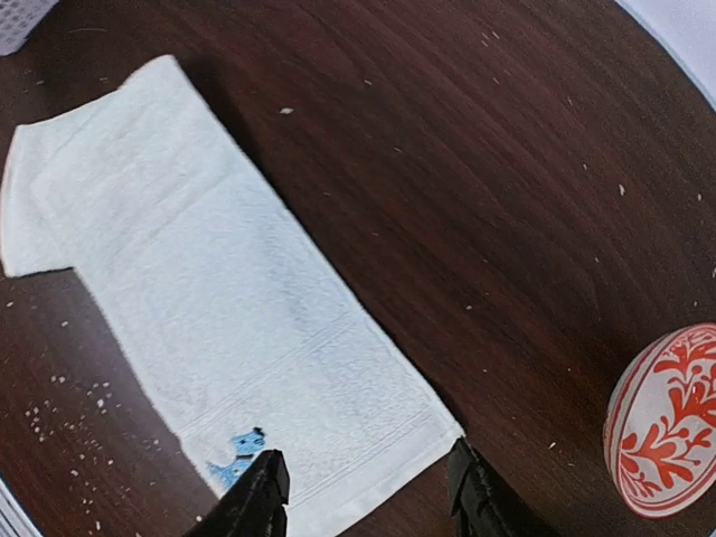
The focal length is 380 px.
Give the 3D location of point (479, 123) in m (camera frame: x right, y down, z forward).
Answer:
(0.071, -0.087, 0.214)

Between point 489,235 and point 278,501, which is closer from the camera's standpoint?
point 278,501

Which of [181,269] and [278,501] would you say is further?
[181,269]

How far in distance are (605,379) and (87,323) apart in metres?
0.344

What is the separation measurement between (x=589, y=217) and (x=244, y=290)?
21.4 centimetres

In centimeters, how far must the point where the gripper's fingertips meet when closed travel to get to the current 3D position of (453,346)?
12.3

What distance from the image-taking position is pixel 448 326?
0.676ft

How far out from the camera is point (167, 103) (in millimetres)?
192

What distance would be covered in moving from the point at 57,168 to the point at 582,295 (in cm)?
37.1

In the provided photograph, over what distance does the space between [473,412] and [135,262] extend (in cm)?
22.4

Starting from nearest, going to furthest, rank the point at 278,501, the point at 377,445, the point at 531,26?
1. the point at 278,501
2. the point at 377,445
3. the point at 531,26

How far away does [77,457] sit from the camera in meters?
0.201

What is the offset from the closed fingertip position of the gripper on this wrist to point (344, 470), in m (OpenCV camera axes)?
(-0.013, 0.064, 0.107)

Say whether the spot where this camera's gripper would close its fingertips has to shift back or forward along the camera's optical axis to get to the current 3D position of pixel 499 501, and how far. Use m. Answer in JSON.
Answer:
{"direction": "back", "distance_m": 0.028}

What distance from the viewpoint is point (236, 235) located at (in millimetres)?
207

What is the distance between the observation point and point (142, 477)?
0.657 feet

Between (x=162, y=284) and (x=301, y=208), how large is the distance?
3.81 inches

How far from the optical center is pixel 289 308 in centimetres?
20.5

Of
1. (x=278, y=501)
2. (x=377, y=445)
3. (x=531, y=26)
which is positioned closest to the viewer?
(x=278, y=501)

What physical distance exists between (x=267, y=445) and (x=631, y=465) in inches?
8.89

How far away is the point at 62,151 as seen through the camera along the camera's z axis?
0.682ft

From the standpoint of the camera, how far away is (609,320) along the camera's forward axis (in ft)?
0.671

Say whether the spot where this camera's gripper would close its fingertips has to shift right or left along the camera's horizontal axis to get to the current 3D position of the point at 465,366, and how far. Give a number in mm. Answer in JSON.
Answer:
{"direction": "right", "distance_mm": 56}

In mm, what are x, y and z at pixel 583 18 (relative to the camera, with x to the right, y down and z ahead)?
(175, -197, 222)

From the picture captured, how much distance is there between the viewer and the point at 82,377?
0.674 feet

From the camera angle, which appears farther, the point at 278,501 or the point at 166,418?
the point at 166,418

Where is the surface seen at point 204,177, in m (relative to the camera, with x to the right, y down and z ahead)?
(-0.095, -0.053, 0.208)
